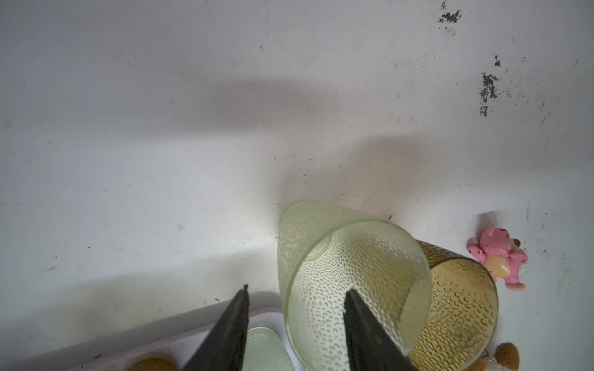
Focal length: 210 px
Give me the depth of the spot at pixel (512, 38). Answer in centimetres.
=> ~24.8 centimetres
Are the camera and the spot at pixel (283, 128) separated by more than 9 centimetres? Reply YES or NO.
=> YES
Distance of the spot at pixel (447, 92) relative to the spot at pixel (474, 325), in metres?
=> ~0.212 metres
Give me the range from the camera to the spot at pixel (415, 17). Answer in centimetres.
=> ~22.0 centimetres
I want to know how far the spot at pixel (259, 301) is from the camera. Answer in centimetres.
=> ~20.5 centimetres
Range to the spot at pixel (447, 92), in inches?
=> ~9.2 inches
